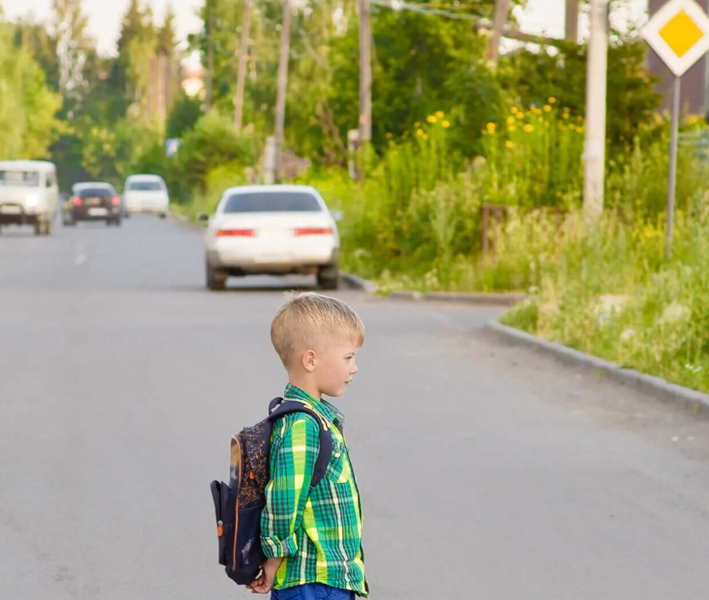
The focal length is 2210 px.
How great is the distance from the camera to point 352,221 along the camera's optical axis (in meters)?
37.3

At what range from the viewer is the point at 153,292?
3085cm

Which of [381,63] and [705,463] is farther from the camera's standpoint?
[381,63]

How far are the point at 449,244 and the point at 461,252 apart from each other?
0.97 feet

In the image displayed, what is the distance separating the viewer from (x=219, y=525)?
17.4 feet

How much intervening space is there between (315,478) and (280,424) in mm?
155

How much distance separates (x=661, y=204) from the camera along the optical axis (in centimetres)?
2677

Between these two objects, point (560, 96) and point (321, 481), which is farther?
point (560, 96)

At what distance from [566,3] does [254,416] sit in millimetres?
16860

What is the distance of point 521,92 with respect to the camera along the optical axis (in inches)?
1182

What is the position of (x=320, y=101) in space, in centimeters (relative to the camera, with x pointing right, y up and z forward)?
(-88, 513, 5740)

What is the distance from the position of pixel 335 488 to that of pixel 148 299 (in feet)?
77.4

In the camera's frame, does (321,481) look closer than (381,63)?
Yes

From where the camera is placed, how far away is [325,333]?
17.5ft

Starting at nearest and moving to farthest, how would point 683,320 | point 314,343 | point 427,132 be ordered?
point 314,343, point 683,320, point 427,132

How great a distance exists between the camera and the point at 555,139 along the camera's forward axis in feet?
95.8

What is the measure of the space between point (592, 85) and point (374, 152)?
21.8 meters

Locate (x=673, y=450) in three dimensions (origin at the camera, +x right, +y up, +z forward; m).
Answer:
(1.90, -0.90, 13.23)

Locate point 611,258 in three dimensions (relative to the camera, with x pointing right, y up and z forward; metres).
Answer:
(2.71, 0.43, 23.51)

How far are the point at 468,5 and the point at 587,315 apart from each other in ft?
110

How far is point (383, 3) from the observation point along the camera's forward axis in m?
47.8

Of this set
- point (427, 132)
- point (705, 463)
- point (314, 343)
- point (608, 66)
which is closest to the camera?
point (314, 343)

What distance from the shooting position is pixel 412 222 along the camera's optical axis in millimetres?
31892
